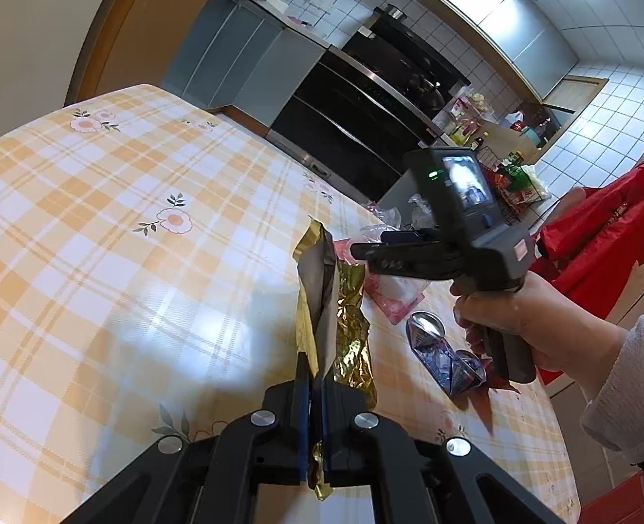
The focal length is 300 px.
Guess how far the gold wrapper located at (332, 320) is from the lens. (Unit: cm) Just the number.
11.1
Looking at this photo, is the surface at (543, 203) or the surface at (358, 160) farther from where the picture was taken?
surface at (358, 160)
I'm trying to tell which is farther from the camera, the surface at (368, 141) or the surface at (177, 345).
surface at (368, 141)
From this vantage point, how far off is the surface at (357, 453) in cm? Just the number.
6.5
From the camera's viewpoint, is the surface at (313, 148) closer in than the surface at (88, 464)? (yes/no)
No.
